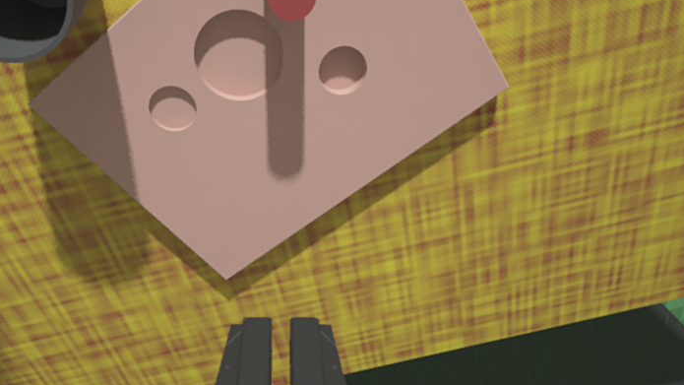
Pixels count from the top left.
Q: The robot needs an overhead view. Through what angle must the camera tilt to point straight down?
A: Around 31 deg
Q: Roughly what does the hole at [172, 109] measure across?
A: Around 0.9 inches
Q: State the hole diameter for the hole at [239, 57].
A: Around 1.7 inches
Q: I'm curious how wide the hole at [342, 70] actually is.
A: Around 0.9 inches
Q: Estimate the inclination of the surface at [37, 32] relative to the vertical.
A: Around 6 deg
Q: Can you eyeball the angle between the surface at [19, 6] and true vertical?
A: Around 10 deg
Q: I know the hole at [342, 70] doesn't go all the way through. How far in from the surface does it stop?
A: Around 0.3 inches
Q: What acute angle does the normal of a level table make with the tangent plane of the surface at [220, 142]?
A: Around 90 deg
